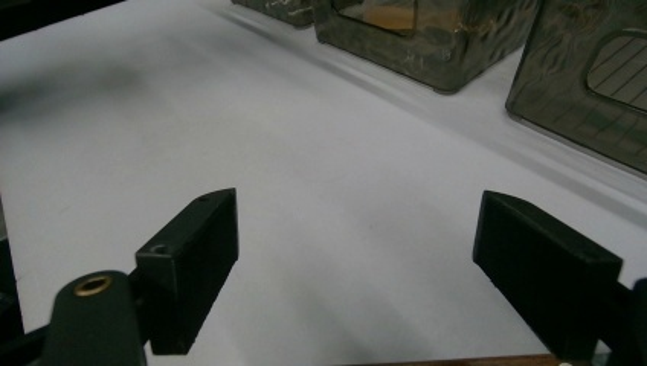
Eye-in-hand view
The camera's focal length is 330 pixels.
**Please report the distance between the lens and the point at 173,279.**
Relative to the camera, the point at 173,279 sits at a depth of 6.3 centimetres.

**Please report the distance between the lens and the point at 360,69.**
Relative to the camera, the point at 360,69 sits at a depth of 26.3 centimetres.

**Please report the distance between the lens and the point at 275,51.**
Relative to the camera, the point at 275,51 sits at a depth of 30.6 centimetres.

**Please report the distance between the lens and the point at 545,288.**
Relative to the camera, the point at 545,288 sits at a depth of 7.1 centimetres.

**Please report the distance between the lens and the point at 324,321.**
Relative to the camera, the point at 324,321 sits at a depth of 13.5 centimetres.

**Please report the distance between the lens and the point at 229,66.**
Relative to the camera, the point at 229,66 sits at a depth of 29.9 centimetres.

